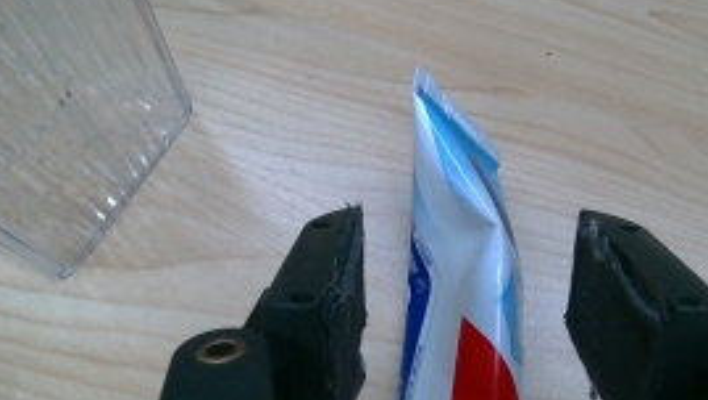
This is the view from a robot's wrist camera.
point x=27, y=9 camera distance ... 0.14 meters
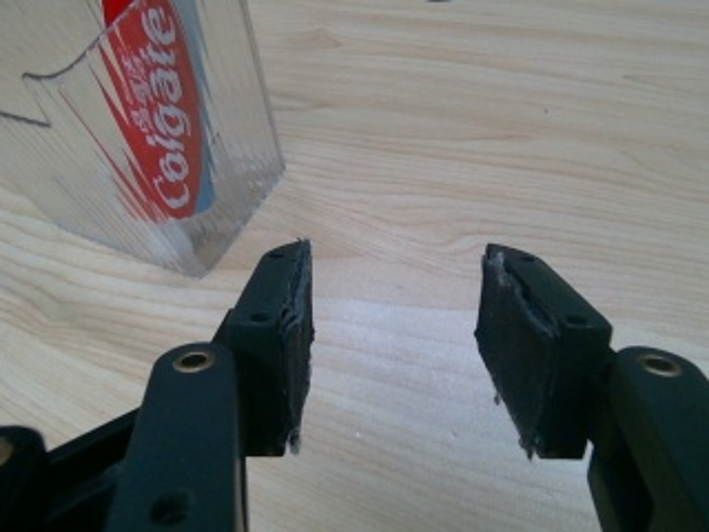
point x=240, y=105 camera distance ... 0.20 meters
